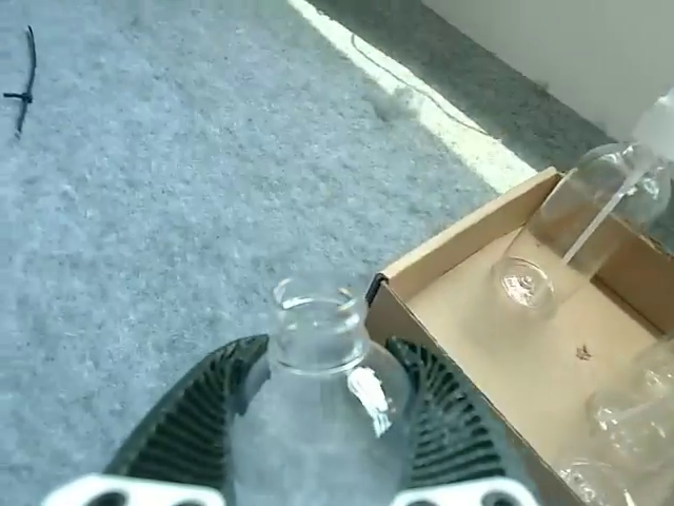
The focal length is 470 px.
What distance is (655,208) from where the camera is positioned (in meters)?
0.20

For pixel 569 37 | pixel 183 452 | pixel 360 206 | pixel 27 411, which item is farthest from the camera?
pixel 569 37

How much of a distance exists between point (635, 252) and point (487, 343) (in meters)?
0.11

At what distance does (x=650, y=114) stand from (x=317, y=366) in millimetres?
166

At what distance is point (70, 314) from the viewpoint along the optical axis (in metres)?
0.20

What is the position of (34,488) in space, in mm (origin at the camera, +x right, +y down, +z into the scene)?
(-107, 80, 160)

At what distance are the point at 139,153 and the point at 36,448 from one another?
0.523 feet

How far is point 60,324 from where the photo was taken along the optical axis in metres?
0.20

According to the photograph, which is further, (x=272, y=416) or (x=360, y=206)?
(x=360, y=206)

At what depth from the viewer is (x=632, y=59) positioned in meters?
0.37

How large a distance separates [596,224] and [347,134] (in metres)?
0.17

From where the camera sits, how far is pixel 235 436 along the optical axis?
9.9cm

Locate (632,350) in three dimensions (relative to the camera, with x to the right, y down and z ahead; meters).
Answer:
(0.153, 0.052, 0.257)

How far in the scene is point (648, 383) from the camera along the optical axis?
24.6 cm

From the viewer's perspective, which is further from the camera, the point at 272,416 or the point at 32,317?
the point at 32,317

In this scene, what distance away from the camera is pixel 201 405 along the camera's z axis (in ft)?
0.30

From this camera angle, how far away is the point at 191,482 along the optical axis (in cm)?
7.8

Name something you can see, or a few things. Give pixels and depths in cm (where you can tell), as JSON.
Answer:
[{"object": "box", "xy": [442, 338]}, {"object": "glossy open bottle", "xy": [316, 410], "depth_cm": 10.2}]
